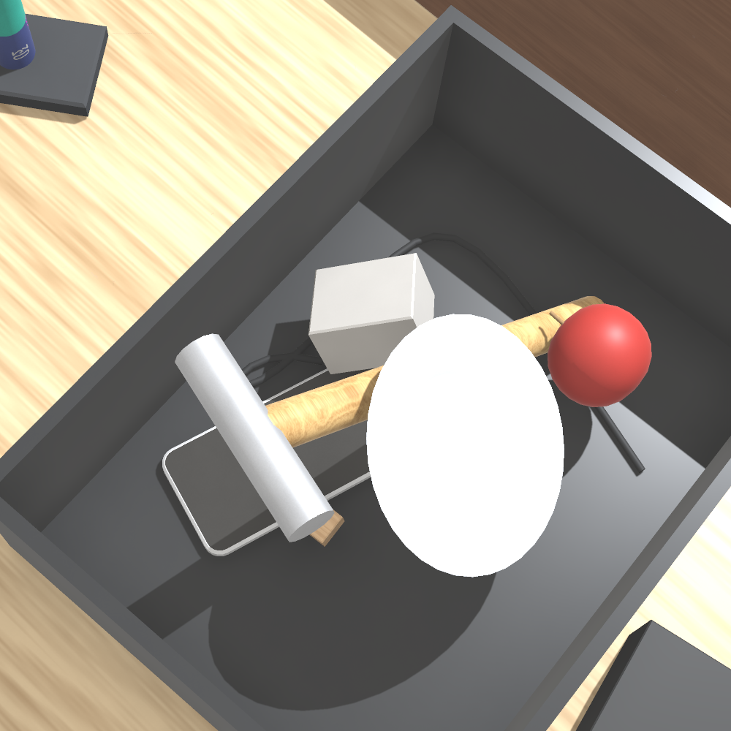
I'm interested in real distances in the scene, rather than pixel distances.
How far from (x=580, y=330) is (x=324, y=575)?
0.209m

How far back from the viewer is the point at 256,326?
0.859 metres

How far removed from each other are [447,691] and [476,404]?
0.559ft

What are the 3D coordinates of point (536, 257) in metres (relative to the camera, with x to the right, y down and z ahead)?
(0.112, -0.071, 0.888)

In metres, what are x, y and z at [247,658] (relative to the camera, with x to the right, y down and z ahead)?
(-0.069, 0.170, 0.784)

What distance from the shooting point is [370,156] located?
2.788 ft

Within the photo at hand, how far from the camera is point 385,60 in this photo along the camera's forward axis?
939 millimetres

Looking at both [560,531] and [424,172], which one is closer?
[560,531]

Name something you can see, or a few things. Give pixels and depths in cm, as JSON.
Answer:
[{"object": "hammer", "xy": [303, 417], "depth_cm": 68.4}]

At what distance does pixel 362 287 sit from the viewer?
80.7 cm

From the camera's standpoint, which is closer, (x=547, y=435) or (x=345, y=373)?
(x=547, y=435)

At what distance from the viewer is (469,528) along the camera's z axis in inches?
29.15

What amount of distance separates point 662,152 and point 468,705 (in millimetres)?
798

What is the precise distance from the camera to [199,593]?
79.6cm

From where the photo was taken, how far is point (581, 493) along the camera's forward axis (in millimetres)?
833

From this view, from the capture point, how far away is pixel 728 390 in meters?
0.863

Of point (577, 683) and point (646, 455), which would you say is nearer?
point (577, 683)

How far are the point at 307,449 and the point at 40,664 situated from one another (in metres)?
0.199
